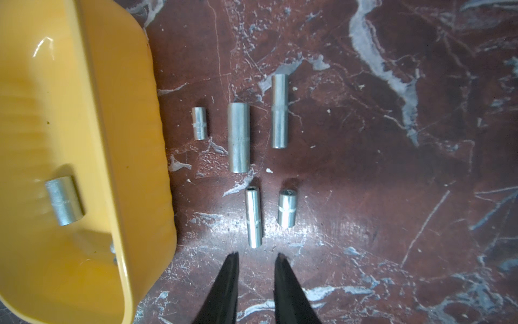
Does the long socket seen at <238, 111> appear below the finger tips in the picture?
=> no
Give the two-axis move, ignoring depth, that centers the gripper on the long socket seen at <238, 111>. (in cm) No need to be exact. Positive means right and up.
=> -1, 6
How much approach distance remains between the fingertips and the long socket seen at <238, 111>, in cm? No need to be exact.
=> 7
